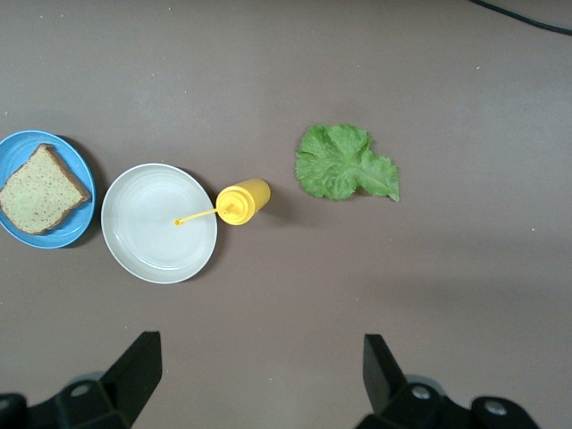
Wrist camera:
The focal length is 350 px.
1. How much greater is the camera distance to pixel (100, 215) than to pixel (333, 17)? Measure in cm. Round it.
10
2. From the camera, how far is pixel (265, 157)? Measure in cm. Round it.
54
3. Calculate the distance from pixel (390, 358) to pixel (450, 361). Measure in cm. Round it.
53
